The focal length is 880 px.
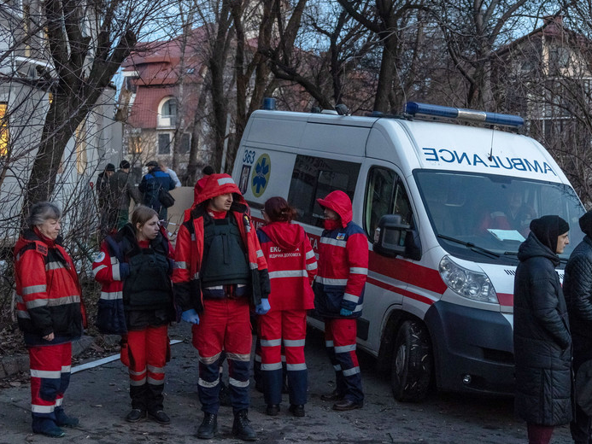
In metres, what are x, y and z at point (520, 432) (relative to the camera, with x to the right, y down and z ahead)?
(1.69, 1.58, 6.70)

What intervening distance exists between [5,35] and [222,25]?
534 inches

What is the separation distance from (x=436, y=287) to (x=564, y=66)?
5042mm

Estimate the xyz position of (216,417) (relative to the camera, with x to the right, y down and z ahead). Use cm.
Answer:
(-55, 136, 611)

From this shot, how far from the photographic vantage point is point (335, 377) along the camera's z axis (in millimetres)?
7975

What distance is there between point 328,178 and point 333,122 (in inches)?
23.5

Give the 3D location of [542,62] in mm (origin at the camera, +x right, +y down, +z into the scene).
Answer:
(3066, -1988, 11139)

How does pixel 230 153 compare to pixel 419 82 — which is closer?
pixel 419 82

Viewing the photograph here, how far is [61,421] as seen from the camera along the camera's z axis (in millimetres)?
6079

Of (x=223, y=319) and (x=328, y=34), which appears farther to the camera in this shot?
(x=328, y=34)

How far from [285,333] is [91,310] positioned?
149 inches

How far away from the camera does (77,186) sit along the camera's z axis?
9.18 meters

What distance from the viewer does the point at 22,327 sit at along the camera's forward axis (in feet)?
18.7

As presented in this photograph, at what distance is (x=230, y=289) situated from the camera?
5953 mm

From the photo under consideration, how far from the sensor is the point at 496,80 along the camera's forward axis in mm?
12845

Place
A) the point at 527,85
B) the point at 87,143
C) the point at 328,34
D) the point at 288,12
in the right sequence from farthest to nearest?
the point at 288,12, the point at 328,34, the point at 527,85, the point at 87,143

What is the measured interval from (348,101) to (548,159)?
596 inches

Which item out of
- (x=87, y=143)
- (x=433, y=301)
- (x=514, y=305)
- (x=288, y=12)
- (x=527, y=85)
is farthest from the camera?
(x=288, y=12)

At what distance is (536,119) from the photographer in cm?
1187

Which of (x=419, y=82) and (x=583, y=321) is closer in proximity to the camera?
(x=583, y=321)

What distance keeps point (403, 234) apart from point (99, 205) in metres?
3.82

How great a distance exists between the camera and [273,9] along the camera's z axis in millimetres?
18386

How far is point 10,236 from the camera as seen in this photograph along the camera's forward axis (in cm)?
784
